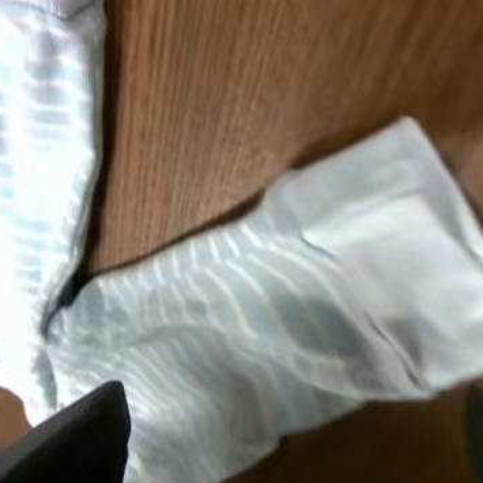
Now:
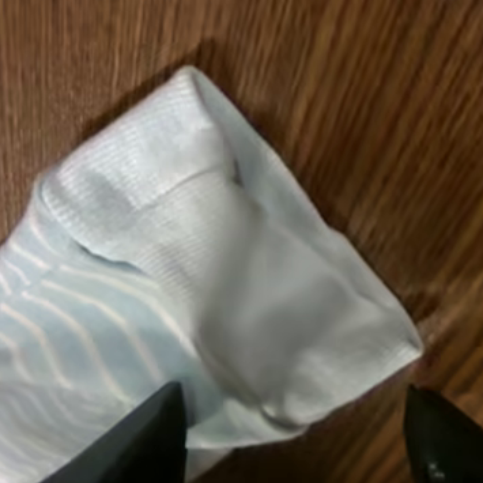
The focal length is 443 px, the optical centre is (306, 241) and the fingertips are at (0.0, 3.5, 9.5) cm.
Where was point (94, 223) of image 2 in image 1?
[317, 218]
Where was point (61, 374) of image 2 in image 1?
[247, 326]
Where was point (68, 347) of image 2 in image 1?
[254, 306]
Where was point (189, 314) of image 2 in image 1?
[365, 290]
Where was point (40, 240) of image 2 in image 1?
[268, 224]
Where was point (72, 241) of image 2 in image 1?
[295, 228]
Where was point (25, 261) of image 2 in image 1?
[244, 238]
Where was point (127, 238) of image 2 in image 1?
[336, 232]
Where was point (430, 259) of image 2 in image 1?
out of view
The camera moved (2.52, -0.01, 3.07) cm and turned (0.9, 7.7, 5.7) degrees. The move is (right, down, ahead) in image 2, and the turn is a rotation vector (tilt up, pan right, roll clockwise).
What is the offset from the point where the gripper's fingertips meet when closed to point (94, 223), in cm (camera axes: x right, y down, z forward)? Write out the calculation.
In image 1: (317, 218)
Lens distortion: small
Without the rotation = (317, 218) rotated by (-0.9, -7.7, -5.7) degrees = (255, 227)
Disparity in x = 255 - 94 = 161 px
Pixels from centre = 255 - 306 = -51 px
Depth = (focal length * move right - pixels from centre * move ahead) / disparity = (443 * 2.52 - (-51) * 3.07) / 161 = (1116.36 - (-156.57)) / 161 = 1272.93 / 161 = 7.9 cm
Right of the camera = (x - centre x) * depth / focal length = (94 - 306) * 7.9 / 443 = -3.8 cm
Down from the camera = (y - centre y) * depth / focal length = (223 - 241) * 7.9 / 443 = -0.3 cm
Offset = (right, down, depth) - fingertips = (-3.8, -0.3, 7.9) - (0.0, 3.5, 9.5) = (-3.8, -3.8, -1.6) cm
Between the fingers? no
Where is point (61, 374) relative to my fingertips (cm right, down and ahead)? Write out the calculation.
In image 1: (247, 326)
Lens distortion: small
Without the rotation = (247, 326) rotated by (-0.9, -7.7, -5.7) degrees = (194, 344)
Disparity in x = 194 - 61 = 133 px
Pixels from centre = 194 - 306 = -112 px
Depth = (focal length * move right - pixels from centre * move ahead) / disparity = (443 * 2.52 - (-112) * 3.07) / 133 = (1116.36 - (-343.84)) / 133 = 1460.2 / 133 = 11.0 cm
Right of the camera = (x - centre x) * depth / focal length = (61 - 306) * 11.0 / 443 = -6.1 cm
Down from the camera = (y - centre y) * depth / focal length = (374 - 241) * 11.0 / 443 = 3.3 cm
Offset = (right, down, depth) - fingertips = (-6.1, 3.3, 11.0) - (0.0, 3.5, 9.5) = (-6.1, -0.2, 1.5) cm
Between the fingers? no
